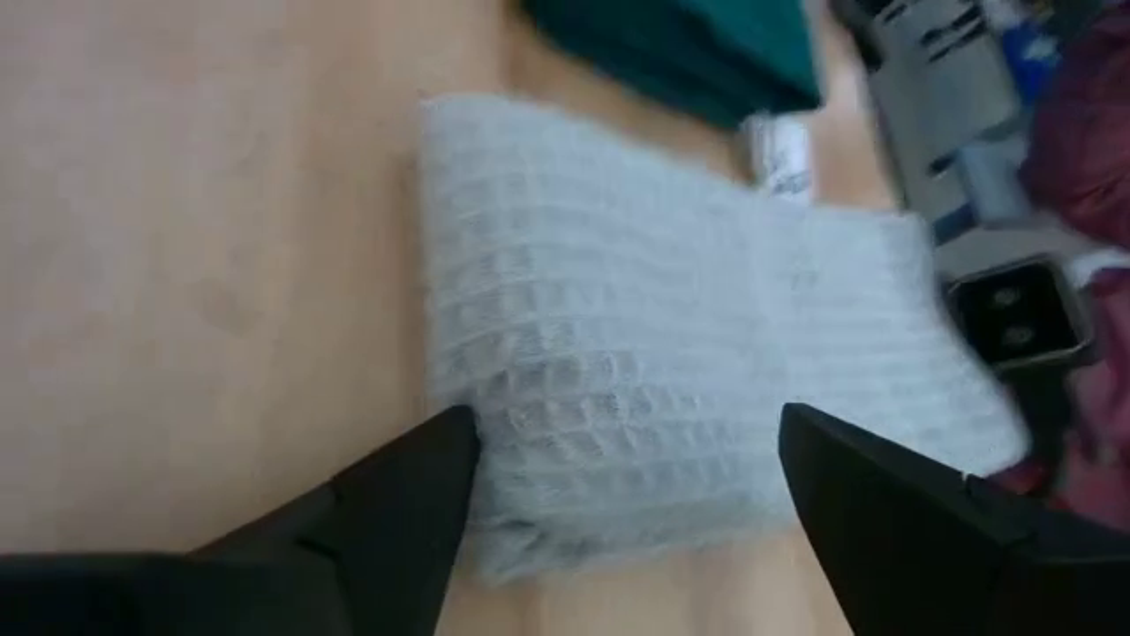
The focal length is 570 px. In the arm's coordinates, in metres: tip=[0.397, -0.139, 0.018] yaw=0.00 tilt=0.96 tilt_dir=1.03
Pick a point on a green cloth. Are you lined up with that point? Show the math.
Green cloth: pixel (712, 55)
Going straight down, the gripper lands at: (622, 423)
Error right in the image ≈ 0.042 m
Error up in the image ≈ 0.127 m
Image right, in the arm's axes = (cos(yaw), sin(yaw)) = (cos(0.00), sin(0.00)) = (1.000, 0.000)
Image up, in the arm's axes = (-sin(yaw), cos(yaw)) = (0.000, 1.000)
Move = error right · image right + error up · image up = 0.042 · (1.000, 0.000) + 0.127 · (0.000, 1.000) = (0.042, 0.127) m
New position = tip + move = (0.397, -0.139) + (0.042, 0.127) = (0.439, -0.012) m
Length of the move = √(0.042² + 0.127²) = 0.134 m
Lined up (within 0.02 m)? 0.134 ≥ 0.02, so no
